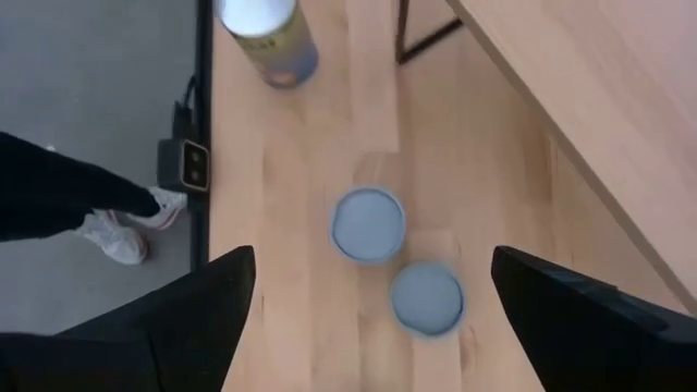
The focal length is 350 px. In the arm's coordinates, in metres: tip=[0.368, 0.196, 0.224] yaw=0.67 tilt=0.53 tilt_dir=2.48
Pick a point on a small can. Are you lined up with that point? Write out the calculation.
Small can: at (265, 23)
Where the gripper would land: (389, 254)
Gap right in the picture ≈ -0.094 m
Gap up in the picture ≈ 0.178 m
Picture right, in the arm's axes = (cos(yaw), sin(yaw)) = (cos(0.67), sin(0.67)) = (0.784, 0.621)
Picture up, in the arm's axes = (-sin(yaw), cos(yaw)) = (-0.621, 0.784)
Move = gap right × picture right + gap up × picture up = -0.094 × (0.784, 0.621) + 0.178 × (-0.621, 0.784) = (-0.184, 0.081) m
Target = tip + move = (0.368, 0.196) + (-0.184, 0.081) = (0.184, 0.277) m
Length of the move = √((-0.184)² + 0.081²) = 0.201 m
Lined up (within 0.02 m)? 0.201 ≥ 0.02, so no
